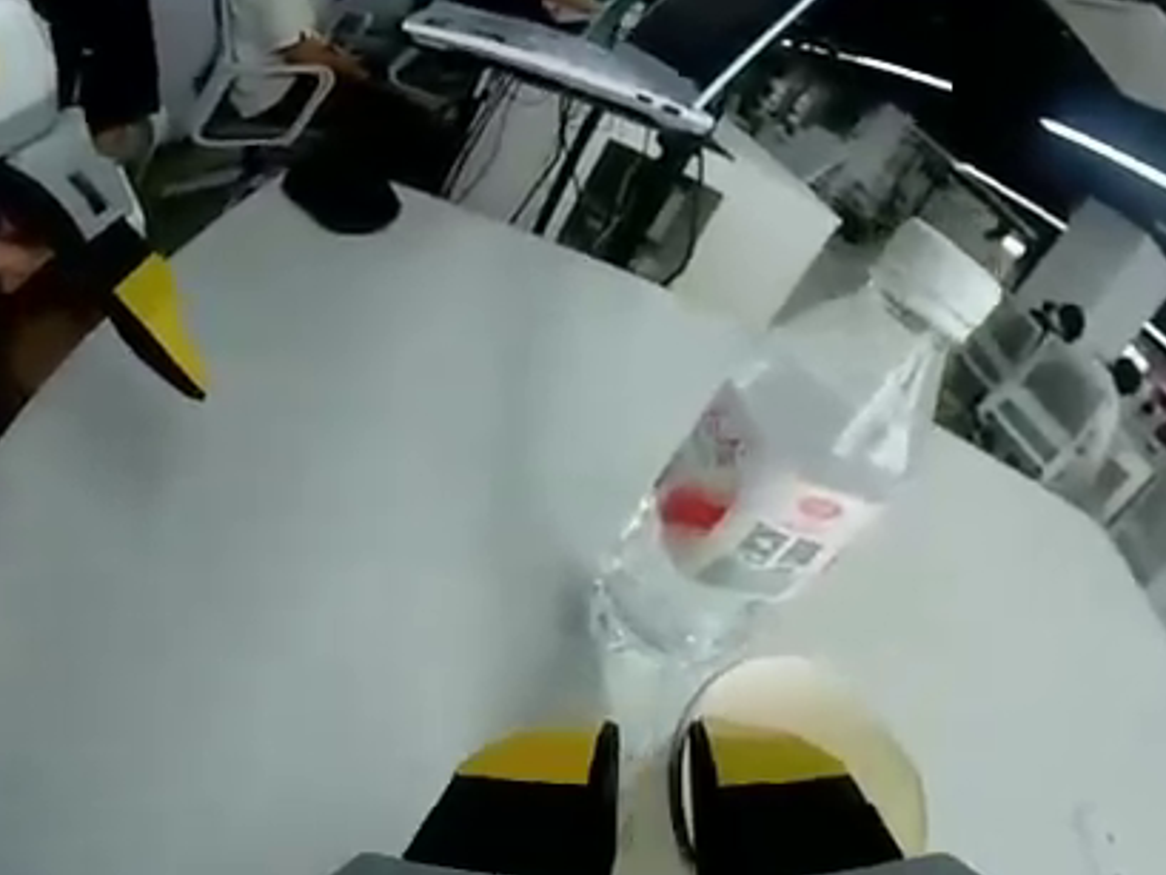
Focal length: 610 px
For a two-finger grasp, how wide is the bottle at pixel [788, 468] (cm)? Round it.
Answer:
5 centimetres
